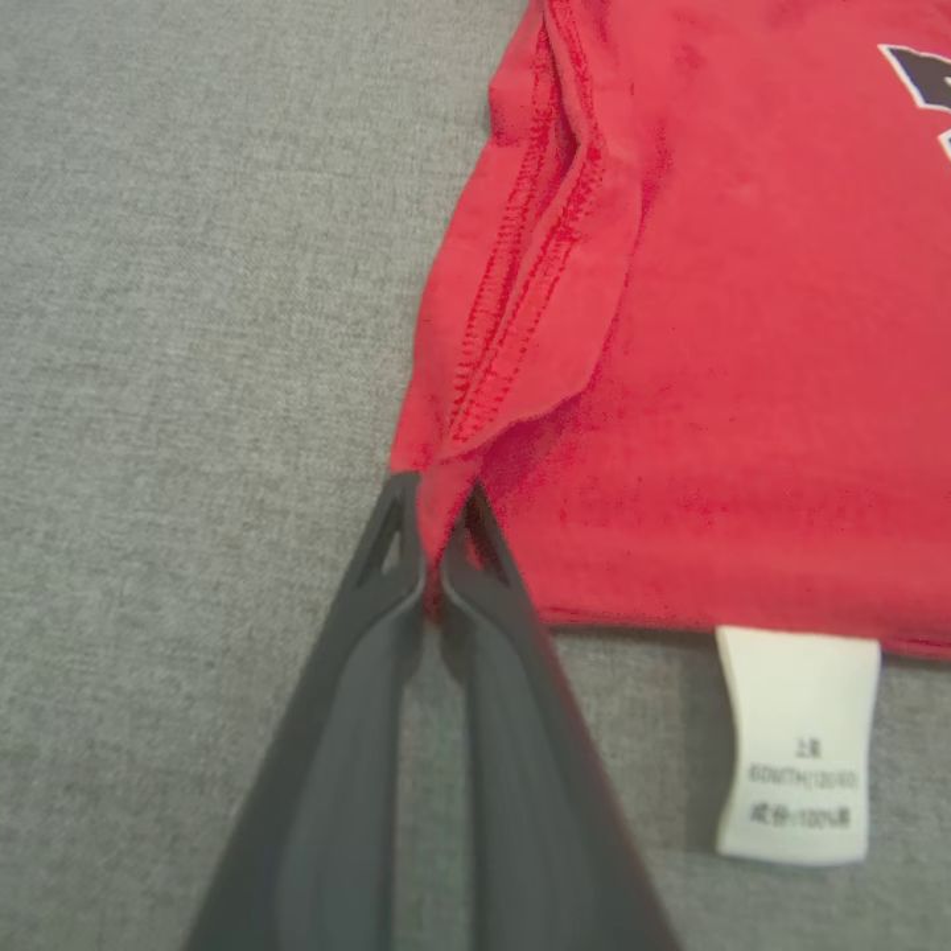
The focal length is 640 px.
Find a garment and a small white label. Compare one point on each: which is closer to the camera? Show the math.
Garment: pixel (831, 387), depth ≈ 13.0 cm
Small white label: pixel (802, 675), depth ≈ 10.3 cm
Depths: 10.3 < 13.0
Answer: small white label
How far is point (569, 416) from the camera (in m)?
0.122
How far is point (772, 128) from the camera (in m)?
0.170
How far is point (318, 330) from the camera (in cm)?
13.0
